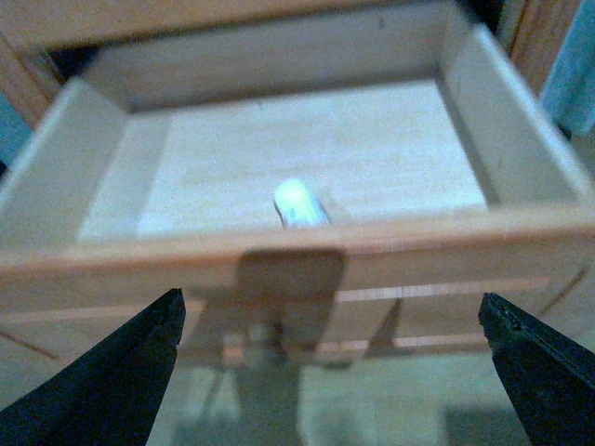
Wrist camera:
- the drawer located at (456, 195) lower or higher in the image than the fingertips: Higher.
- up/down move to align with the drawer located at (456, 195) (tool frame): Down 6 cm.
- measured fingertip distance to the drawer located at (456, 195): 25 cm.
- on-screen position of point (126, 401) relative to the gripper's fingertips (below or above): Below.
